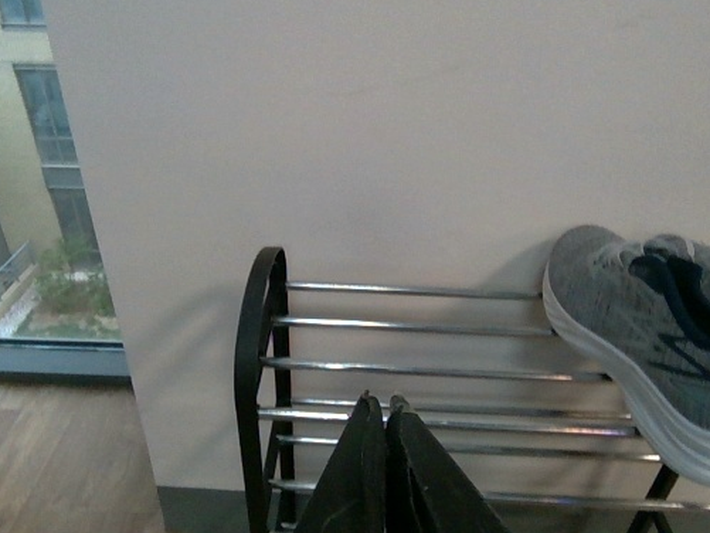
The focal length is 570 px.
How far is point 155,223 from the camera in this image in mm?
534

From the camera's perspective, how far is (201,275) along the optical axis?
559 mm

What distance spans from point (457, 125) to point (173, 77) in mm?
238

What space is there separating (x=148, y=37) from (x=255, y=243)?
197 mm

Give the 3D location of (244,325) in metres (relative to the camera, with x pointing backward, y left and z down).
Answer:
(-0.407, 0.080, 0.043)

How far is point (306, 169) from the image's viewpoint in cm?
50.4

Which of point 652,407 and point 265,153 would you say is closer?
point 652,407

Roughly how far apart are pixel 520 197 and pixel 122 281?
1.293ft

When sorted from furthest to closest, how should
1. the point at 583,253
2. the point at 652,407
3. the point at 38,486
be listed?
the point at 38,486
the point at 583,253
the point at 652,407

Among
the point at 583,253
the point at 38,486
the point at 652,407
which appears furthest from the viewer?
the point at 38,486

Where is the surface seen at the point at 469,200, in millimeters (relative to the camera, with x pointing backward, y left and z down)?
(-510, -101, -58)

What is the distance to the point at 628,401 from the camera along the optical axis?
0.383 meters

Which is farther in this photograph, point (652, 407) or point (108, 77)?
point (108, 77)

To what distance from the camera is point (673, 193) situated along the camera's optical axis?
50.1cm

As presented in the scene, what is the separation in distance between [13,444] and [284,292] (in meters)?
0.784

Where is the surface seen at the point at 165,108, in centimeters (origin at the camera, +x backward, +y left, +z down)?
(-48.1, 16.2, -13.5)

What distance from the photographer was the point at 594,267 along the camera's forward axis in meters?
0.438

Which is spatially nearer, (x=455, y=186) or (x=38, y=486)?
(x=455, y=186)

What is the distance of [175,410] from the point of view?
25.59 inches

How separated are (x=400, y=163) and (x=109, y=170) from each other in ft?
0.863

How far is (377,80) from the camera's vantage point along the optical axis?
0.464m

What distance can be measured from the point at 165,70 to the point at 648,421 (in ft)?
1.453

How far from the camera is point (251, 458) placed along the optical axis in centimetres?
41.5
